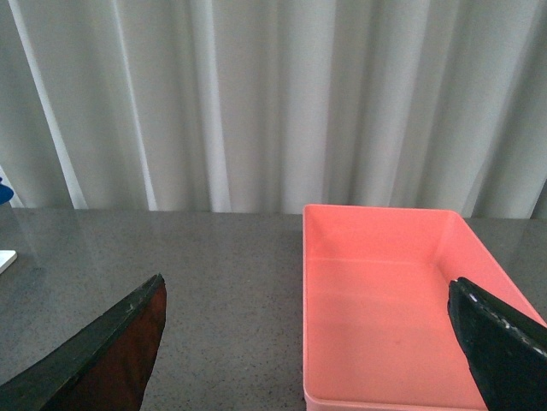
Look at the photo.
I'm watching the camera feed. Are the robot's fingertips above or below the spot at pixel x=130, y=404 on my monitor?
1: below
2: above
2
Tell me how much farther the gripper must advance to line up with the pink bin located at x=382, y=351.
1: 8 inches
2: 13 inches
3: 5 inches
1
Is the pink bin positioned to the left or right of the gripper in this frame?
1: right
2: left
1
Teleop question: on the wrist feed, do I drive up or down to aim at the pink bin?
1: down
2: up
1
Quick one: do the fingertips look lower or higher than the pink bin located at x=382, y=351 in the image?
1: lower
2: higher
2
